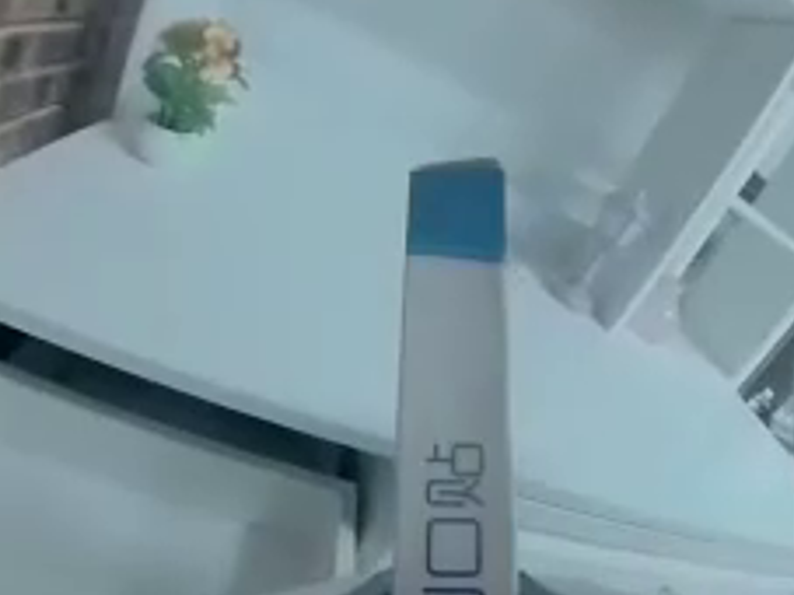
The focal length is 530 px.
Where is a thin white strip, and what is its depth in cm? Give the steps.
Location: (456, 481)
Edge pixels: (397, 537), (515, 537)
Size in the image = 515 - 397 = 118 px
Real size: about 2.2 cm
Depth = focal length * real size / size in the image = 530 * 2.2 / 118 = 9.9 cm
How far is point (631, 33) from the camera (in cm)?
80.2
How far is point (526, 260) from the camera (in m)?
0.82
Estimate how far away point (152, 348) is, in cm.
28.9
